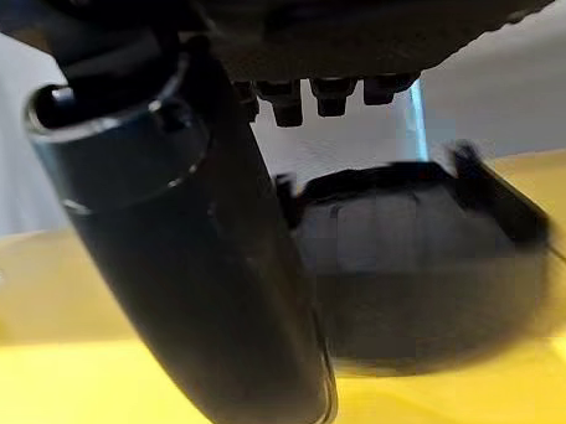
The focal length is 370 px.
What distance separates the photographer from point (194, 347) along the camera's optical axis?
0.216ft

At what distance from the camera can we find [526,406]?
128mm

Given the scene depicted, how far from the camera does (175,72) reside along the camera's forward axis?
0.053 m

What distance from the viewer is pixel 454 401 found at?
13.4 cm

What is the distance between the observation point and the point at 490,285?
14.5 cm

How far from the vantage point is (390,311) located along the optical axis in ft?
0.471

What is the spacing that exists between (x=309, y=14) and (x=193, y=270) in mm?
42

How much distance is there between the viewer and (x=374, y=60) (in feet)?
0.247

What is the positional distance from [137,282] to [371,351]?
4.66 inches

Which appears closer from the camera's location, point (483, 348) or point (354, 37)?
point (354, 37)

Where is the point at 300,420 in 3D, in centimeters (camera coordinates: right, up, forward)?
(0.4, -4.4, 7.8)

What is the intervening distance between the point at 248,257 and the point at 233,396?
2.9 cm

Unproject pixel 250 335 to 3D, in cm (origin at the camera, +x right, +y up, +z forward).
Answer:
(-0.6, -2.2, 6.7)

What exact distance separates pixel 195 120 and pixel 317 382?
58mm

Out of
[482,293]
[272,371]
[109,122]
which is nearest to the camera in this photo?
[109,122]

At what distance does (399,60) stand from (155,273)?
62 mm

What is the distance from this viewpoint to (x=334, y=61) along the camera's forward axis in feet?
0.248

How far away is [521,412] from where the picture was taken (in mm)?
126

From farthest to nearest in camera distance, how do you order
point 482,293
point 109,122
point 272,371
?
point 482,293 > point 272,371 > point 109,122

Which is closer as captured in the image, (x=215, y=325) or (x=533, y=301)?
(x=215, y=325)

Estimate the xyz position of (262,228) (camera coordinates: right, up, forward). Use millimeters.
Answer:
(-3, -3, 63)

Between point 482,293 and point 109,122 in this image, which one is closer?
point 109,122

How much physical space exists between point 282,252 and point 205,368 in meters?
0.025
